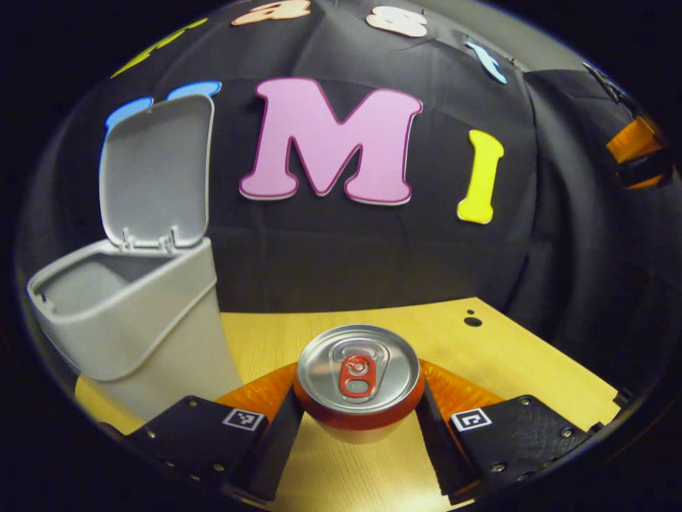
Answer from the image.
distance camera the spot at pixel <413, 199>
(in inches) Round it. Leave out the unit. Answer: 19
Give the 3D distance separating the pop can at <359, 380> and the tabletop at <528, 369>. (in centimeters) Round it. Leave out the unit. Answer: 53
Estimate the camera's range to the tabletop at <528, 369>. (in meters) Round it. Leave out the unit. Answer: 0.32
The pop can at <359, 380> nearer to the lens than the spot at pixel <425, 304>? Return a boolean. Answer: true
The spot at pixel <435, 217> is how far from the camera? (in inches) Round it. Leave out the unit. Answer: 20
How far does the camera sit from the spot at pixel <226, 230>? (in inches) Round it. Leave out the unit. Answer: 17
